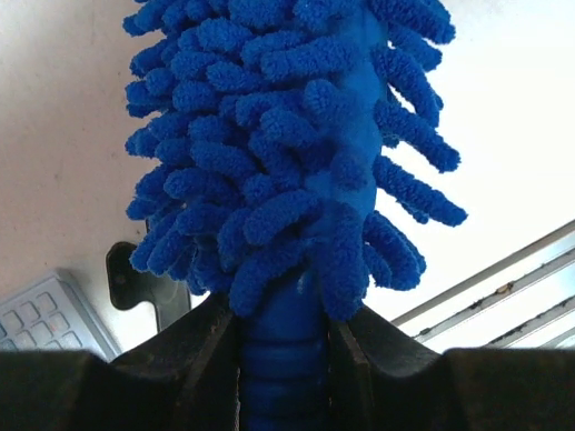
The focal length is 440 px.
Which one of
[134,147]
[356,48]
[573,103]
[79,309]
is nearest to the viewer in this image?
[356,48]

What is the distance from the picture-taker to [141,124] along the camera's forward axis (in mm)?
249

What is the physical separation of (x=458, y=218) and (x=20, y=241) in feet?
0.799

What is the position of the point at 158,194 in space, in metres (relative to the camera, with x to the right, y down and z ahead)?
(-0.035, -0.006, 0.120)

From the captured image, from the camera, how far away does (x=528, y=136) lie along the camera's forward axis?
0.880 ft

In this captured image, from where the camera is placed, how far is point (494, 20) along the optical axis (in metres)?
0.259

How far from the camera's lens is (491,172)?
26.9cm

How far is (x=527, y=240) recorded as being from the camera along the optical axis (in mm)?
275

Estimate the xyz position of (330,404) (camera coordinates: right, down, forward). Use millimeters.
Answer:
(10, 46, 104)

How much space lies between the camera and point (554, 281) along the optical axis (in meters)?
0.281

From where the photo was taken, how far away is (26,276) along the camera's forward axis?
0.830 ft

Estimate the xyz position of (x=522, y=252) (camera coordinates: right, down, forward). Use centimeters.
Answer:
(15.0, 2.4, 27.7)

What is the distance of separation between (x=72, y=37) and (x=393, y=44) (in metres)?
0.200

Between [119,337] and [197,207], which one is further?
[119,337]

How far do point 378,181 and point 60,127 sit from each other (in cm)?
20.6

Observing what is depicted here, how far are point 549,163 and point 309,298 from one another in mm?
235

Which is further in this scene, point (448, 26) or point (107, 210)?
point (107, 210)

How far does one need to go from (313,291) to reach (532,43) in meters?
0.244

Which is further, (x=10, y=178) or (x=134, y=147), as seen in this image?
(x=10, y=178)

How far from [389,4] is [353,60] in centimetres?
2.0

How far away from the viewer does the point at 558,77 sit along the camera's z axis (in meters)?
0.266

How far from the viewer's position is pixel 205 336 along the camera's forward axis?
0.289 feet

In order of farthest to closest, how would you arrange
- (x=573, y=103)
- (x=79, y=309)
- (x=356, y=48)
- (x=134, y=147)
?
(x=573, y=103), (x=79, y=309), (x=134, y=147), (x=356, y=48)
